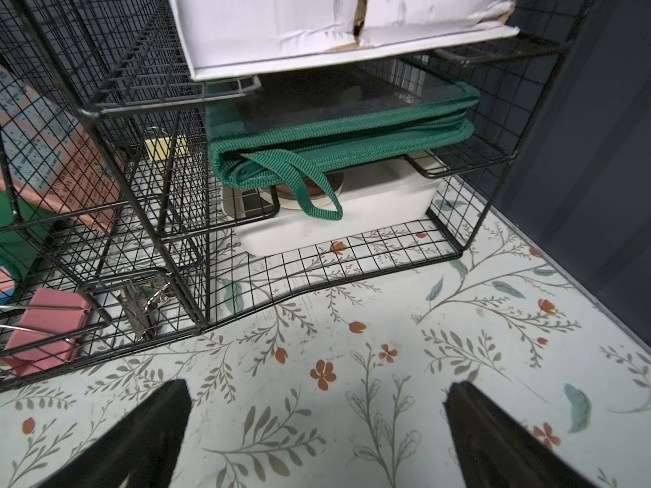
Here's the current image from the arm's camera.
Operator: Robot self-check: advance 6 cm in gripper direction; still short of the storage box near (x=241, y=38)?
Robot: yes
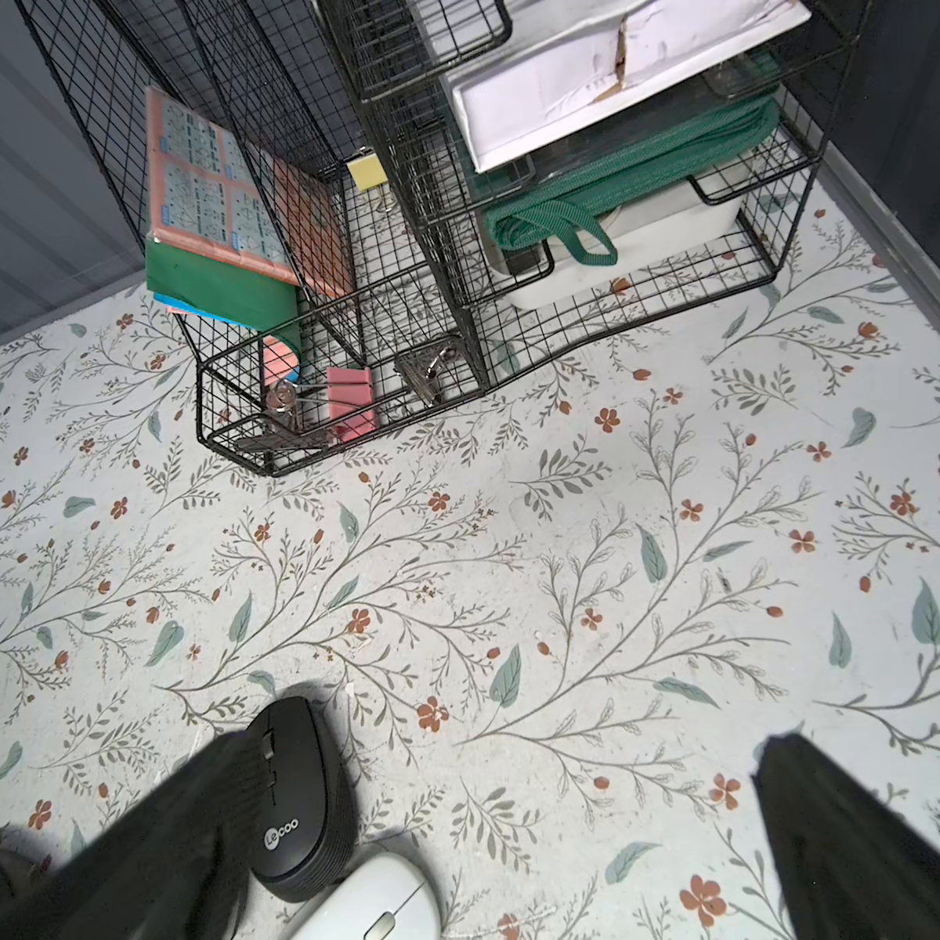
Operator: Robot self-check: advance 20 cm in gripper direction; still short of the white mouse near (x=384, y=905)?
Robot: no
